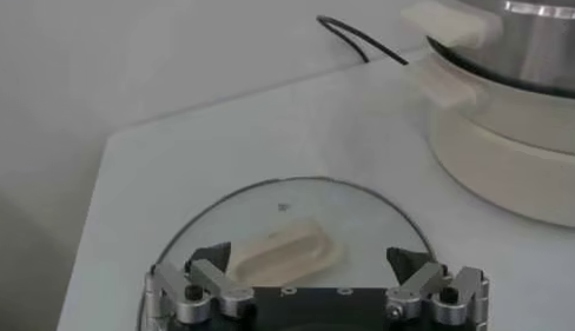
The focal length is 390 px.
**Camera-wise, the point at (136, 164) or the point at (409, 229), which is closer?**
the point at (409, 229)

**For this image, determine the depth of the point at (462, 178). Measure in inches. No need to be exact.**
16 inches

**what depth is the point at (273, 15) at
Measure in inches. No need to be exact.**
24 inches

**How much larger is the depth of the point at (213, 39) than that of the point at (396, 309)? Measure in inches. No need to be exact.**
18 inches

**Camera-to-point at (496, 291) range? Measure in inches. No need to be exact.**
13 inches

